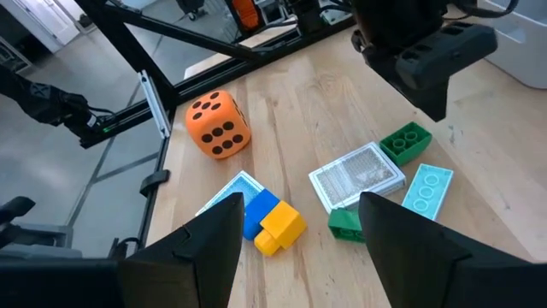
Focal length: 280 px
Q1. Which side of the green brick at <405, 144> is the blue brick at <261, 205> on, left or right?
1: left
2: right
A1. 1: left

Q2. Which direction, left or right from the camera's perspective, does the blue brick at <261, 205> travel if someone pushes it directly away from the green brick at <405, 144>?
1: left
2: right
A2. 1: left

